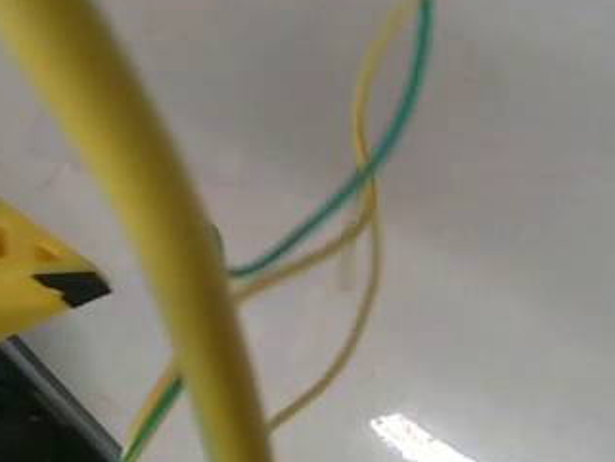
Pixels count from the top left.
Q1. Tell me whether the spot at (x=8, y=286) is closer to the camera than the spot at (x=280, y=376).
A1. Yep.

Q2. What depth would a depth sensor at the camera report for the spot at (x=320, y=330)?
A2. 14.8 in.

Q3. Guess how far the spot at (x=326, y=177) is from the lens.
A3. 14.9 in.

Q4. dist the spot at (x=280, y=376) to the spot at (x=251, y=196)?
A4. 3.8 in.

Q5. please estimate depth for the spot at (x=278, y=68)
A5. 15.8 in.

